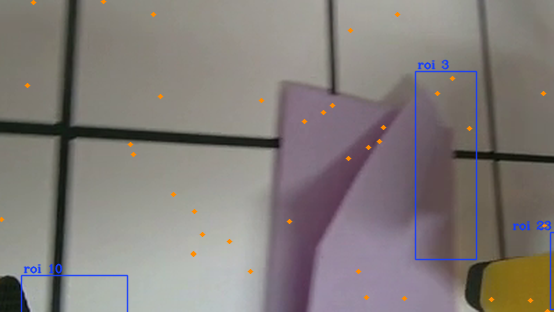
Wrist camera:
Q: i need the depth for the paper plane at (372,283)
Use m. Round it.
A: 0.21 m.
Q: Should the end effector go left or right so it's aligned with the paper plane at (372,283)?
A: Right.
